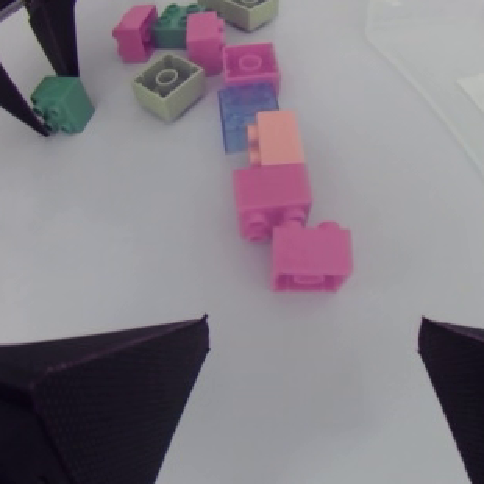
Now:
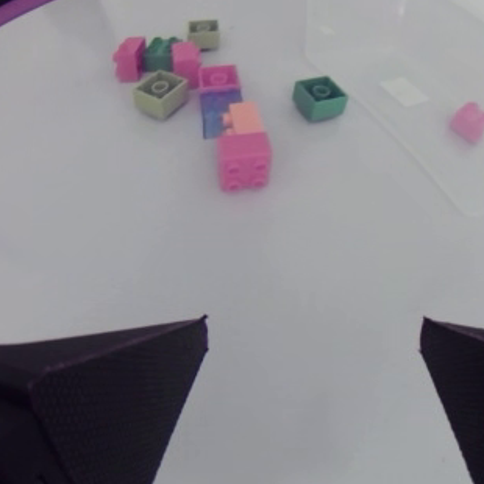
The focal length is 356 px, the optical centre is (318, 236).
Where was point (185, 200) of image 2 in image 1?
[192, 247]
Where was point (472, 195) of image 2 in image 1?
out of view
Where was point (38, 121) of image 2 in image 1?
hidden
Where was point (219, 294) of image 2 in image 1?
[230, 386]
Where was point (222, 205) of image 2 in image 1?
[241, 258]
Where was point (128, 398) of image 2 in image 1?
on the gripper
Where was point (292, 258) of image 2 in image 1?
[328, 343]
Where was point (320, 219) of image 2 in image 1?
[370, 286]
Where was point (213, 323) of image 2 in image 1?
[221, 422]
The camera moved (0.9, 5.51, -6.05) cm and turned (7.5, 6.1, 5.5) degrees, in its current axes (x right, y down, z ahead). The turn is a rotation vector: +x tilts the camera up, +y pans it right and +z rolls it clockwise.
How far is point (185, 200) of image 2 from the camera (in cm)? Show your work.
Match in image 1: (192, 247)
Lens distortion: too large to triangulate
Estimated depth ≈ 21.3 cm
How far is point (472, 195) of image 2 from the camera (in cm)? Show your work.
Match in image 1: out of view, so can't triangulate
Estimated depth ≈ 26.6 cm
